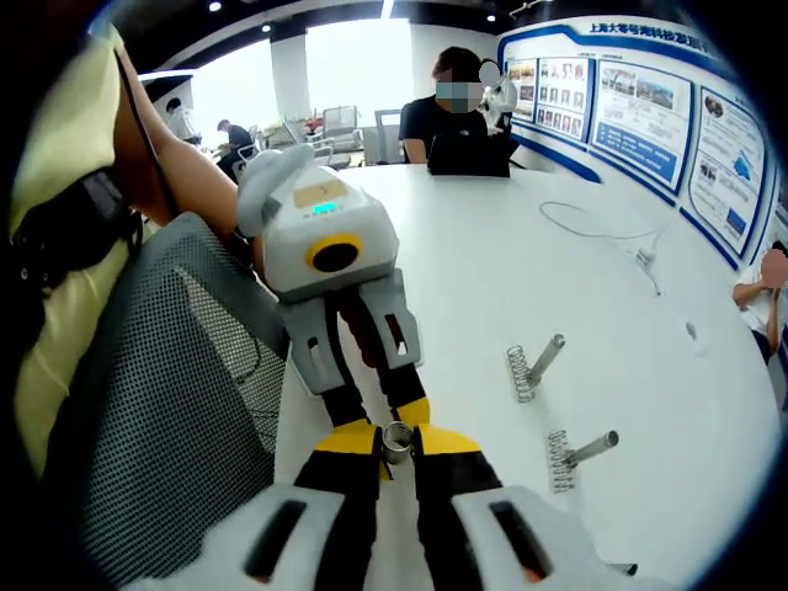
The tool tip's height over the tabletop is 64 mm.
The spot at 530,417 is 0 mm above the tabletop.
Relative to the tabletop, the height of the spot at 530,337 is 0 mm.
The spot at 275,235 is 146 mm above the tabletop.
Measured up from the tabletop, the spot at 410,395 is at 55 mm.
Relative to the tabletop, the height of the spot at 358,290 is 89 mm.
